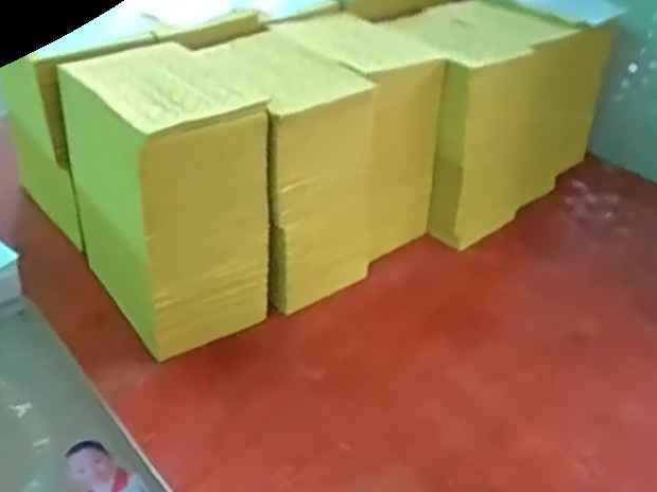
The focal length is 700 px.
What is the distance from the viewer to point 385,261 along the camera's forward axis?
0.74 m

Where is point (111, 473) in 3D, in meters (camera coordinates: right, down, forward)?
(-0.125, 0.132, 0.404)

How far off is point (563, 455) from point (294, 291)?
0.27m

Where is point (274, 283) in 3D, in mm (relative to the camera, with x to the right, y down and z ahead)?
(-50, 35, 649)

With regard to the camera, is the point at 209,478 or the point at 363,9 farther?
the point at 363,9

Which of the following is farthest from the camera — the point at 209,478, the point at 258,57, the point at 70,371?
the point at 258,57

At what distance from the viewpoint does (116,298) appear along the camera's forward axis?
2.188 feet

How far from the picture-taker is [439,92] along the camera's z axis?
0.70m

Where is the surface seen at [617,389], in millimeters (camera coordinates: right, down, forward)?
(263, 131, 638)

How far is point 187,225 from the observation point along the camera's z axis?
57.3 centimetres

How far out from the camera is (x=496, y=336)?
25.62 inches

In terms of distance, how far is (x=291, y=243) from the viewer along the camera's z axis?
0.63m

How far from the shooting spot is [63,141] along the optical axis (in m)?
0.65

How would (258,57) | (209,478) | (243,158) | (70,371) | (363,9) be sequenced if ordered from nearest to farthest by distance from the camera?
(70,371), (209,478), (243,158), (258,57), (363,9)

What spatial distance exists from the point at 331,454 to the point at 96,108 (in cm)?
33.5

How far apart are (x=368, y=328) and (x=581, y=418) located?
7.84 inches

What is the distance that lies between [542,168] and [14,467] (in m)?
0.75

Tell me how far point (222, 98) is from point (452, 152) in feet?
0.88

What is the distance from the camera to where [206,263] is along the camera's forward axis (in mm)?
600

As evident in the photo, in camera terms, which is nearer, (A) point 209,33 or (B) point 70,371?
(B) point 70,371

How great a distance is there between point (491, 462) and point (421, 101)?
0.34 m

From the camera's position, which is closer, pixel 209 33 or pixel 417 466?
pixel 417 466

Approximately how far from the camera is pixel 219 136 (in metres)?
0.56
